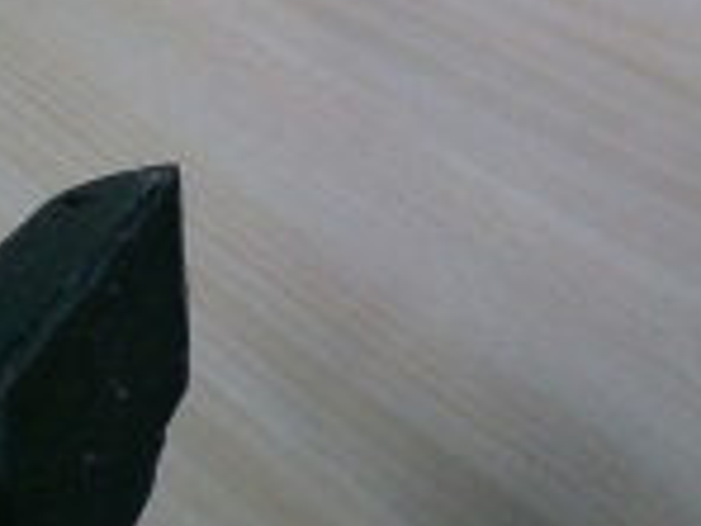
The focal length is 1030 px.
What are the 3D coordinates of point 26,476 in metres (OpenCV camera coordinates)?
(-0.020, 0.013, 0.068)

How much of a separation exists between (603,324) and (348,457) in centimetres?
4.0

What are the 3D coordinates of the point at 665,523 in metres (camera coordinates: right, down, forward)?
(0.041, 0.034, 0.134)

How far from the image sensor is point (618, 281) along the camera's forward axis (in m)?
0.15

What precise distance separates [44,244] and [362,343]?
74 millimetres

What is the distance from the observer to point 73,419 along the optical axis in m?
0.07

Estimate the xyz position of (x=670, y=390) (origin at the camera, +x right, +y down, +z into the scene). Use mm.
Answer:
(44, 18, 141)

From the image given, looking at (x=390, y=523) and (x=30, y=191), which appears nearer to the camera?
(x=390, y=523)

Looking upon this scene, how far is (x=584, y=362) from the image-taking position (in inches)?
5.67

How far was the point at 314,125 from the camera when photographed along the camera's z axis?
0.17m

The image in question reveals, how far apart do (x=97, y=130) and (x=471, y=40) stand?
2.48 inches

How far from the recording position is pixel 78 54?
0.583 feet

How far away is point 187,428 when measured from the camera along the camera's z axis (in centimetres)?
14.8

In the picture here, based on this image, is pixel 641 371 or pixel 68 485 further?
pixel 641 371

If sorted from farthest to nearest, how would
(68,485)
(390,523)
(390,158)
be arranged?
(390,158) → (390,523) → (68,485)

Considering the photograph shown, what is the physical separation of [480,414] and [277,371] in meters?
0.03

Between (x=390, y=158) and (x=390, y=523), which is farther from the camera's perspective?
(x=390, y=158)

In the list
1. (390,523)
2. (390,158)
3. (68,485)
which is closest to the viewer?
(68,485)

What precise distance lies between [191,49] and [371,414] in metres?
0.07

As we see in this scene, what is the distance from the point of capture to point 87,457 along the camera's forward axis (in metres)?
0.08

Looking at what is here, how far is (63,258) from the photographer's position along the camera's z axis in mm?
78

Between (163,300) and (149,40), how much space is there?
0.319 feet

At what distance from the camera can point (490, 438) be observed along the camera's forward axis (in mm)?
141
